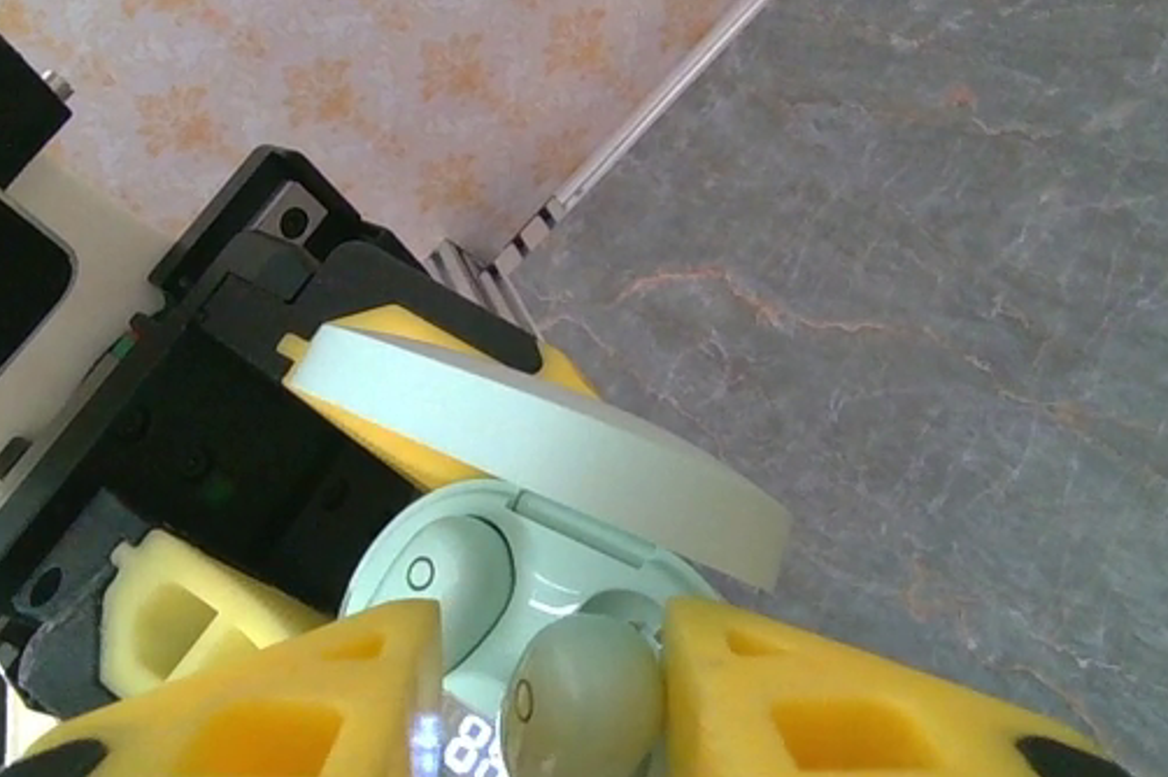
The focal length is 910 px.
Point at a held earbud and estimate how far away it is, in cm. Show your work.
Location: (580, 708)
Edges: (501, 713), (661, 713)
Size in pixels = 661 - 501 = 160 px
Real size ≈ 1.6 cm
Distance from the camera = focal length × real size / size in pixels = 910 × 1.6 / 160 = 9.1 cm
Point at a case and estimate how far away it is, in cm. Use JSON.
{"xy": [592, 552], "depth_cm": 10.7}
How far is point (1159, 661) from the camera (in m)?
0.32
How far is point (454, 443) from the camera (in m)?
0.08
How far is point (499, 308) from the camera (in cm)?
66.9
